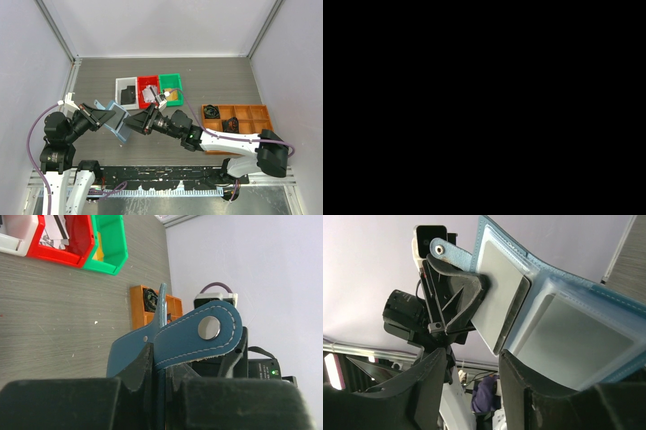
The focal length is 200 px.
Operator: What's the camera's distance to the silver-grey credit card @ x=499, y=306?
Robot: 16.9 cm.
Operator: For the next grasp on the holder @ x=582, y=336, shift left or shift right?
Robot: Right.
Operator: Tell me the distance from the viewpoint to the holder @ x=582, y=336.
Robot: 12.7 cm.
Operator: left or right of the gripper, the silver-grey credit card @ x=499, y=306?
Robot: Right.
